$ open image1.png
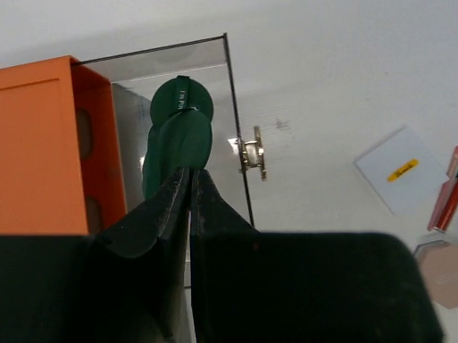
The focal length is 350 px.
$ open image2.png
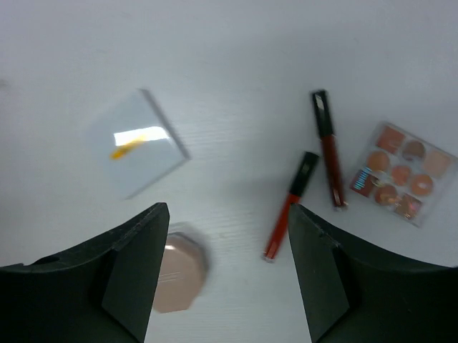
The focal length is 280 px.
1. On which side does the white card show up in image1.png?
right
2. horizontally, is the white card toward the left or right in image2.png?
left
